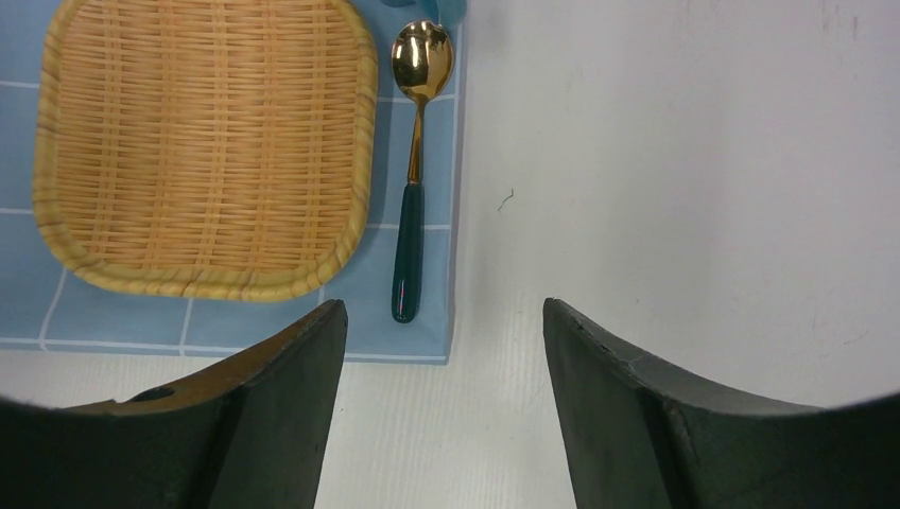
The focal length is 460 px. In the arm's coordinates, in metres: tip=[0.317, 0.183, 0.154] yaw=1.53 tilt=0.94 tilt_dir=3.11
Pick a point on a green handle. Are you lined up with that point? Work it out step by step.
Green handle: pixel (408, 262)
Going straight down, the gripper lands at: (446, 295)
Gap right in the image ≈ -0.024 m
Gap up in the image ≈ 0.021 m
Image right, in the arm's axes = (cos(yaw), sin(yaw)) = (cos(1.53), sin(1.53)) = (0.041, 0.999)
Image up, in the arm's axes = (-sin(yaw), cos(yaw)) = (-0.999, 0.041)
Move = gap right * image right + gap up * image up = -0.024 * (0.041, 0.999) + 0.021 * (-0.999, 0.041) = (-0.022, -0.023) m
New position = tip + move = (0.317, 0.183) + (-0.022, -0.023) = (0.295, 0.160) m
Length of the move = sqrt((-0.022)^2 + (-0.023)^2) = 0.032 m
Lined up (within 0.02 m)? 0.032 >= 0.02, so no
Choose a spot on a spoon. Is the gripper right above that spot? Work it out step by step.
Spoon: pixel (422, 47)
Going straight down, the gripper lands at: (446, 295)
Gap right in the image ≈ -0.015 m
Gap up in the image ≈ 0.149 m
Image right, in the arm's axes = (cos(yaw), sin(yaw)) = (cos(1.53), sin(1.53)) = (0.041, 0.999)
Image up, in the arm's axes = (-sin(yaw), cos(yaw)) = (-0.999, 0.041)
Move = gap right * image right + gap up * image up = -0.015 * (0.041, 0.999) + 0.149 * (-0.999, 0.041) = (-0.149, -0.009) m
New position = tip + move = (0.317, 0.183) + (-0.149, -0.009) = (0.168, 0.174) m
Length of the move = sqrt((-0.149)^2 + (-0.009)^2) = 0.149 m
Lined up (within 0.02 m)? 0.149 >= 0.02, so no
